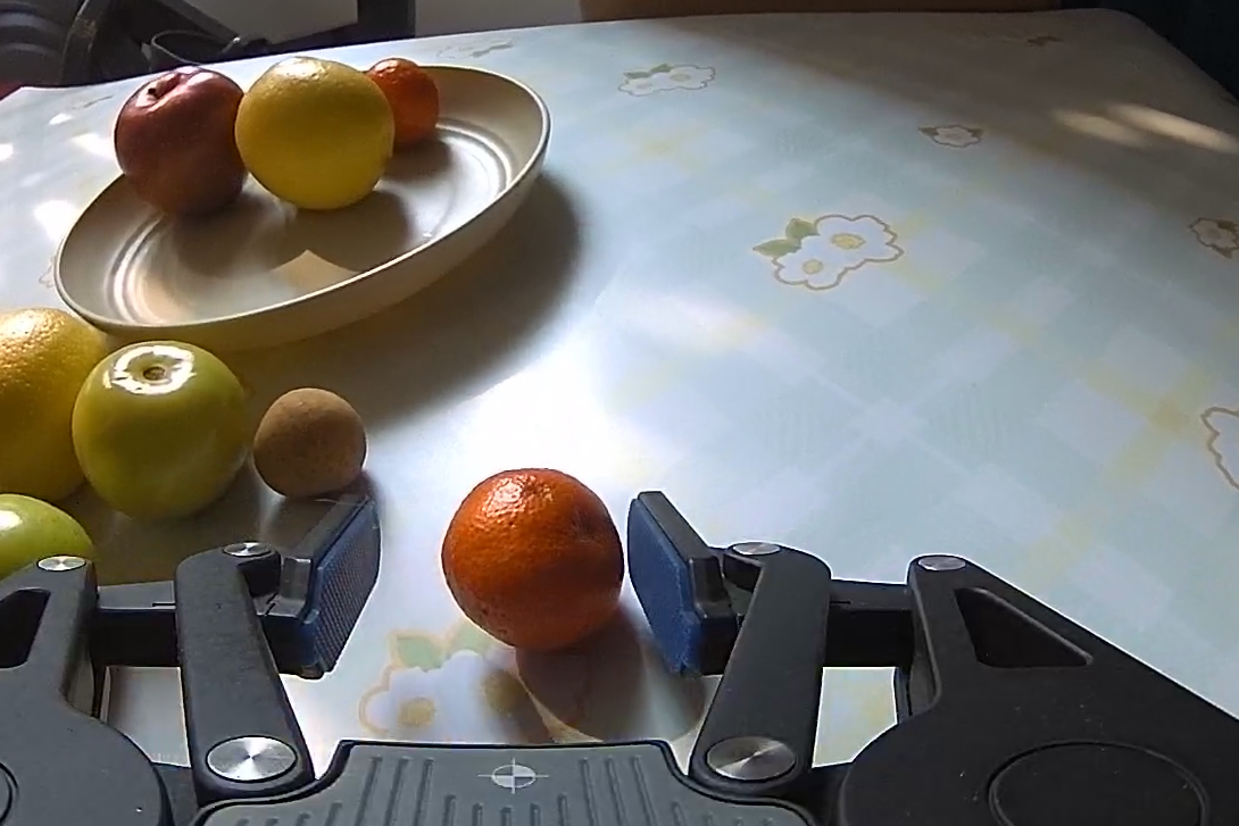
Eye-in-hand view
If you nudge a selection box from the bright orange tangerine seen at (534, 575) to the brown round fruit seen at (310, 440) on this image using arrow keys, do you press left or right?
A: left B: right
A
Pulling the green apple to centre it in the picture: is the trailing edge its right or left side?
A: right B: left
B
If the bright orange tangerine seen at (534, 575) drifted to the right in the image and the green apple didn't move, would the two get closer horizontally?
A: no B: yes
A
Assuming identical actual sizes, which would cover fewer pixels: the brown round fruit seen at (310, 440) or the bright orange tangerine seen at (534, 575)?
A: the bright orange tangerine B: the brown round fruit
B
